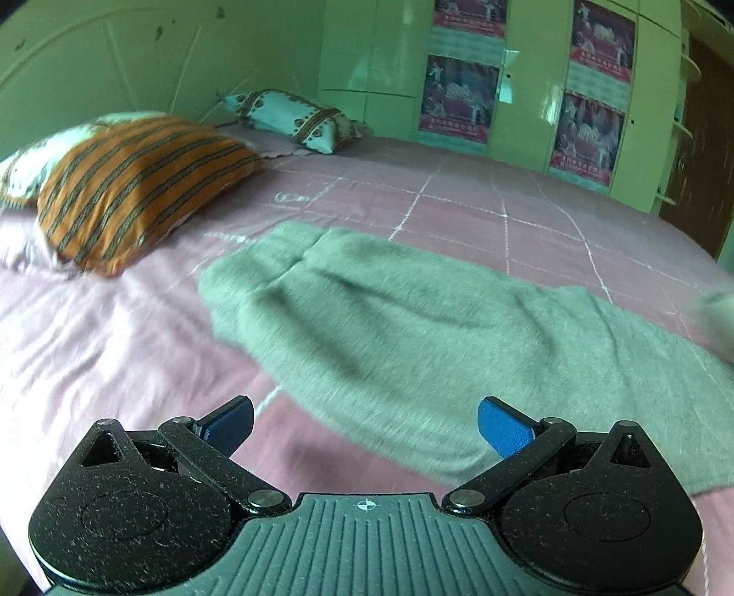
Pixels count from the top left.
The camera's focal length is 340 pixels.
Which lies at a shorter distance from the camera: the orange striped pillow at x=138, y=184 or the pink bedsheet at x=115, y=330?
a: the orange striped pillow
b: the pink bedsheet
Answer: b: the pink bedsheet
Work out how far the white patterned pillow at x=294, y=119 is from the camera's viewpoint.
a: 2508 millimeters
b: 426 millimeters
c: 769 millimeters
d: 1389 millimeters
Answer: c: 769 millimeters
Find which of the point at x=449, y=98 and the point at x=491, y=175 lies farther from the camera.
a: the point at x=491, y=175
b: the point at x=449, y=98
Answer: b: the point at x=449, y=98
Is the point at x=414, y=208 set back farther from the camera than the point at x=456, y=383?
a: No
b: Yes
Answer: b: Yes
